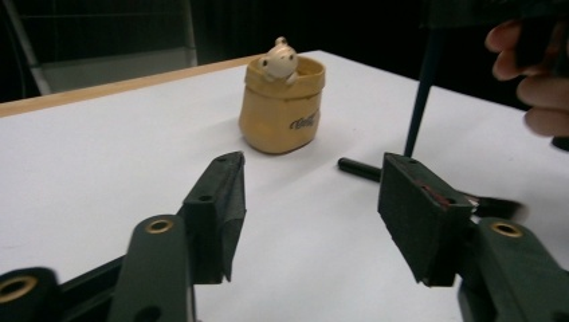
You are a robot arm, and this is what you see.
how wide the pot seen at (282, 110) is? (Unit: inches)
about 2.9 inches
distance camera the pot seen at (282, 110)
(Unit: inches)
about 10.3 inches
